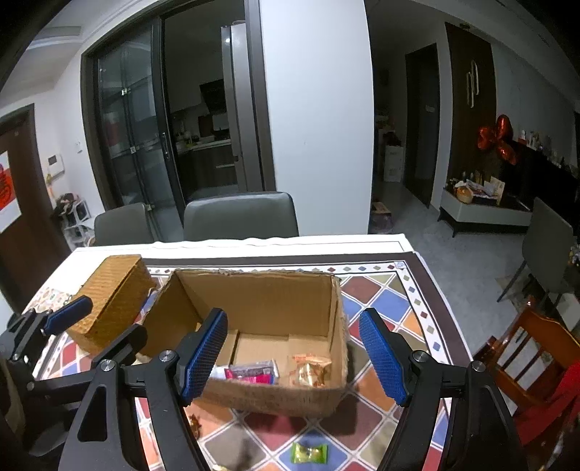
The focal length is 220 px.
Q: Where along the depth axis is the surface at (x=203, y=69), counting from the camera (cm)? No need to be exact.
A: Roughly 234 cm
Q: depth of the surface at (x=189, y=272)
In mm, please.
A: Roughly 294 mm
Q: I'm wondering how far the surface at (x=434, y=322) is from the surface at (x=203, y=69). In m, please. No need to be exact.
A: Roughly 3.83 m
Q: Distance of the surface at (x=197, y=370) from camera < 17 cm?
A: Yes
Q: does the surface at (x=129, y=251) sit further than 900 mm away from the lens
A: No
